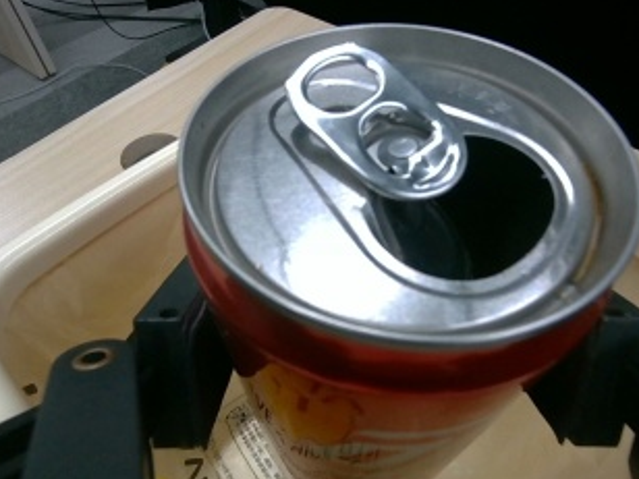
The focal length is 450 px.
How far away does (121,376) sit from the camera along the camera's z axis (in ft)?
0.211

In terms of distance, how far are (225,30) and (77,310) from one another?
4.954 ft

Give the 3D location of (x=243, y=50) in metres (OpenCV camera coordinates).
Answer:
(-0.076, -0.190, 0.454)

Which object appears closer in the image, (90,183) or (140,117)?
(90,183)

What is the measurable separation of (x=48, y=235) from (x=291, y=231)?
88 millimetres

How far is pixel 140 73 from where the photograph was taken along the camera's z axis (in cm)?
154.7

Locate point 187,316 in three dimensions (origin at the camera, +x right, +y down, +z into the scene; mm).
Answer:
(-21, 13, 74)

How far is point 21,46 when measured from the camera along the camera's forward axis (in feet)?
4.708

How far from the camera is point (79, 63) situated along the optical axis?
157.7 cm

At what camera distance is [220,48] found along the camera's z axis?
0.457 m

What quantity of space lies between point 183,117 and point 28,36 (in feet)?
4.523

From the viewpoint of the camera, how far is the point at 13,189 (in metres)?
0.338

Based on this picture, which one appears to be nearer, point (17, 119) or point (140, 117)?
point (140, 117)

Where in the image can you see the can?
[413, 185]

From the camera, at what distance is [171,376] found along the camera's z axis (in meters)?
0.074

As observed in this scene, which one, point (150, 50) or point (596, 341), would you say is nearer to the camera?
point (596, 341)

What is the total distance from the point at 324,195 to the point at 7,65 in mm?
1927

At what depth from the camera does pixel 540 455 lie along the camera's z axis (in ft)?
0.759
